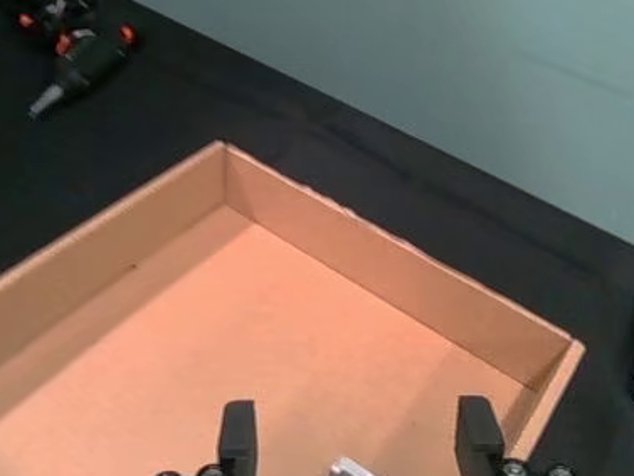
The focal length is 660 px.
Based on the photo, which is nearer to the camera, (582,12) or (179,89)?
(179,89)

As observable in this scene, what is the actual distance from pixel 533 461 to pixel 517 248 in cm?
12.8

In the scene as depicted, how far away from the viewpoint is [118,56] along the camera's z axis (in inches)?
17.59

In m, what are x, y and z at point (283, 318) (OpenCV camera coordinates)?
(-0.016, 0.038, 0.316)

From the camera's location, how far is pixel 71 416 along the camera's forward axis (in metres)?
0.268

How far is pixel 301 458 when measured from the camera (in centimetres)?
26.7

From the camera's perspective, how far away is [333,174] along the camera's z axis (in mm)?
398

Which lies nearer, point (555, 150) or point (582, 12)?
point (582, 12)

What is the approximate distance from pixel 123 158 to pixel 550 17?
0.425m

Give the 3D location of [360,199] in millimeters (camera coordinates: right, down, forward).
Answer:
(25, -23, 385)

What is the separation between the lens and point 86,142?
1.298ft

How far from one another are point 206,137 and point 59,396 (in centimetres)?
19.2

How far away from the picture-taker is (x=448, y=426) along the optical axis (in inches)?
11.27

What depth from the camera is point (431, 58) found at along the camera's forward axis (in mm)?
707

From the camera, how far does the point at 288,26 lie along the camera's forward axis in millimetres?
809

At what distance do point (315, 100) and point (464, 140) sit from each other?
1.092ft

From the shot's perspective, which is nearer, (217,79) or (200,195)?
(200,195)

